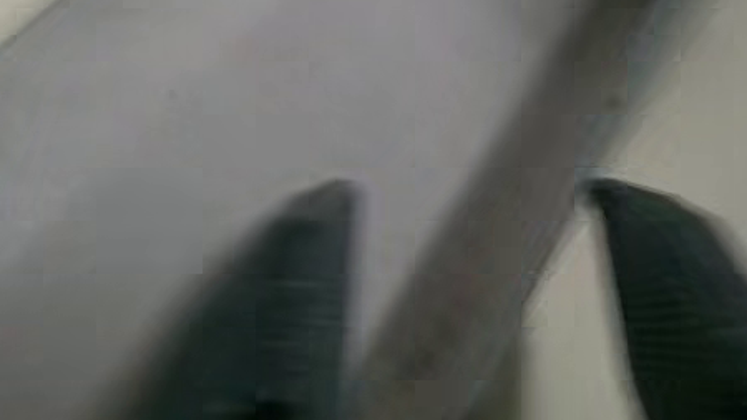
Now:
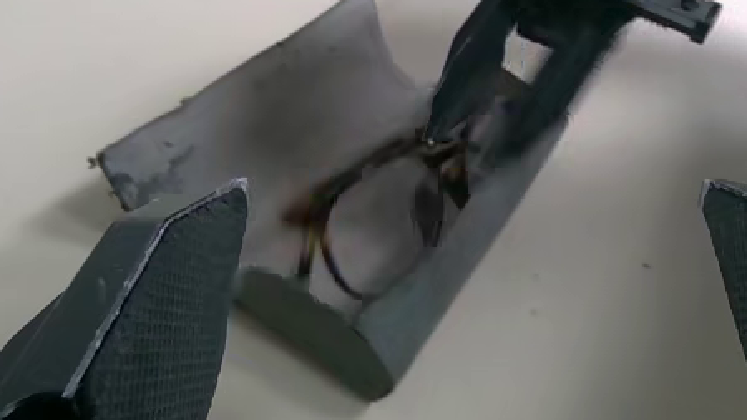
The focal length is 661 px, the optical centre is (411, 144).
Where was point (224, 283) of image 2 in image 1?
on the gripper
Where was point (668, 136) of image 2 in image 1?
out of view
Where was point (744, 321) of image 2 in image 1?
on the gripper
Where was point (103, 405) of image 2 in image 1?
on the gripper
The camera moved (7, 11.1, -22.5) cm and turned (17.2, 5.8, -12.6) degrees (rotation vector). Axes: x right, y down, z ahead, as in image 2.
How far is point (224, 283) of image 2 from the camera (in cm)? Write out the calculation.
Same point in image 1: it moves with the camera, so can't triangulate
Depth by eye ≈ 9.2 cm
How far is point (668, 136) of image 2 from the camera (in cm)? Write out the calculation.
Same point in image 1: out of view, so can't triangulate
Depth by eye ≈ 33.7 cm
